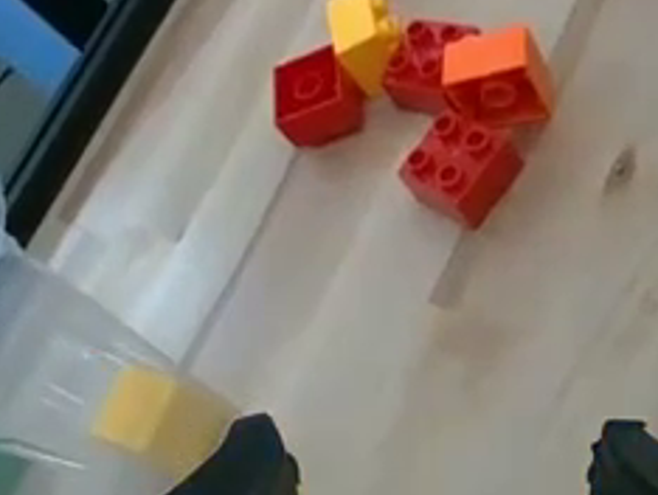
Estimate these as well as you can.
**If a card slides sideways across the lens and the orange block @ column 496, row 68 is still visible after the yellow block @ column 364, row 29 is hidden, which side did the card come from, right or left?**
Left

**Which side edge, right or left, would the orange block @ column 496, row 68 leave the frame through if it took the longest horizontal path out?**
Left

**Hit the red block @ column 462, row 164 from its left side, as seen in the image: would it move toward the picture's middle?**
No

